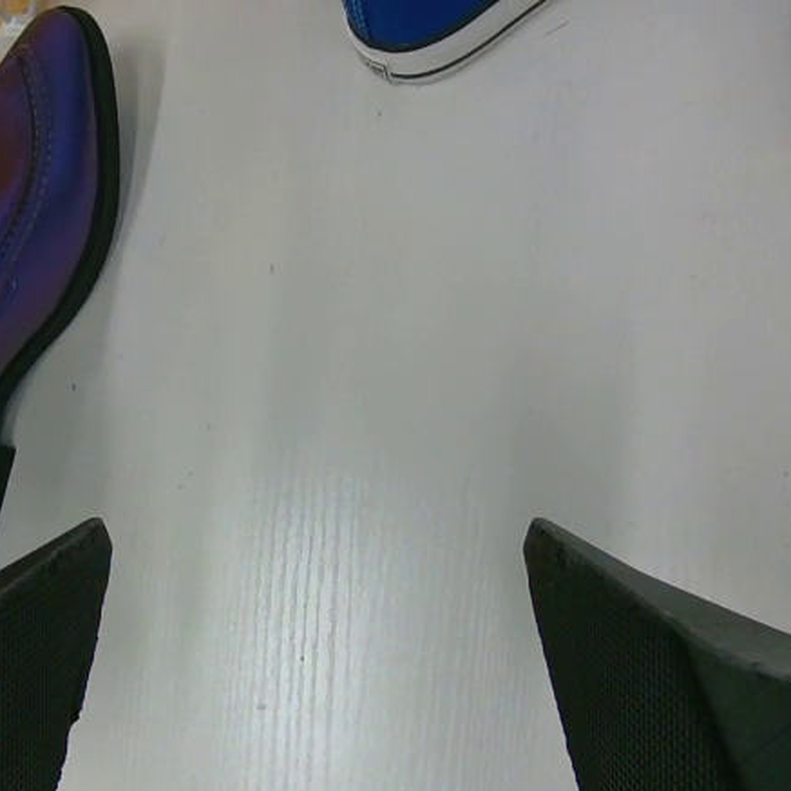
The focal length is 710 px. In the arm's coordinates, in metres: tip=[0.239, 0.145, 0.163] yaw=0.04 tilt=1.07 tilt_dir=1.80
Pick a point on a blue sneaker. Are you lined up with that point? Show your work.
Blue sneaker: at (411, 40)
Where the gripper would land if lowered straight down: (439, 548)
Gap right in the image ≈ 0.002 m
Gap up in the image ≈ 0.214 m
Image right, in the arm's axes = (cos(yaw), sin(yaw)) = (cos(0.04), sin(0.04)) = (0.999, 0.040)
Image up, in the arm's axes = (-sin(yaw), cos(yaw)) = (-0.040, 0.999)
Move = gap right × image right + gap up × image up = 0.002 × (0.999, 0.040) + 0.214 × (-0.040, 0.999) = (-0.007, 0.214) m
Goal = tip + move = (0.239, 0.145) + (-0.007, 0.214) = (0.232, 0.359) m
Length of the move = √((-0.007)² + 0.214²) = 0.214 m
Lined up (within 0.02 m)? 0.214 ≥ 0.02, so no
